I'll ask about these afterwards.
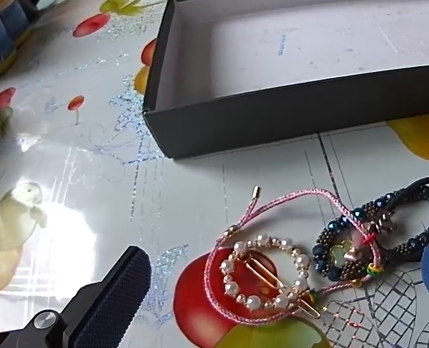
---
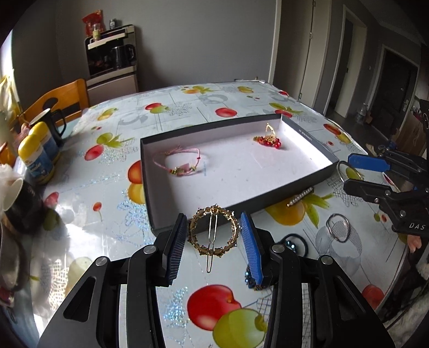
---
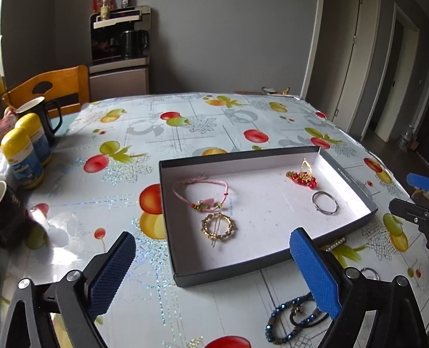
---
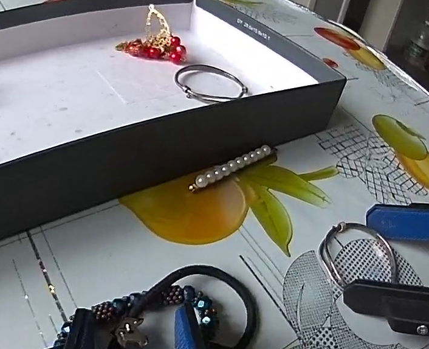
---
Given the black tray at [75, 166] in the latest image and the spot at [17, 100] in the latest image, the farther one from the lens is the spot at [17, 100] in the latest image.
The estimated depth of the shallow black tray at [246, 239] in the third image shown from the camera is 23.4 cm.
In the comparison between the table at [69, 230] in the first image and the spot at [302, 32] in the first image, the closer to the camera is the table at [69, 230] in the first image.
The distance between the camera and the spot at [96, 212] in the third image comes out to 24.7 cm.
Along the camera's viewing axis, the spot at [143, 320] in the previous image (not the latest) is 15.1 cm out.
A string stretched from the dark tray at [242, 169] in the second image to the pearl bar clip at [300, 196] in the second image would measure 9.9 cm.
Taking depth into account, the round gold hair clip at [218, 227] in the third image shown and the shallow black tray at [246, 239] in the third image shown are 3.7 cm apart.
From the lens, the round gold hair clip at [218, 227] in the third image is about 24.5 cm away.
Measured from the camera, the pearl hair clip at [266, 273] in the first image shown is 15.0 cm away.
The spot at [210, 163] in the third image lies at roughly 30.5 cm from the camera.
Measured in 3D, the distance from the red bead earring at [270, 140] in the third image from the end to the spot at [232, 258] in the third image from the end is 22.3 cm.
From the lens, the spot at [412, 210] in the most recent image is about 17.5 cm away.
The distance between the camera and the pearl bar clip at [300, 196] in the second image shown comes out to 21.9 cm.
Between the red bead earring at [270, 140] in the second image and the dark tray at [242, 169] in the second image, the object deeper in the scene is the red bead earring.
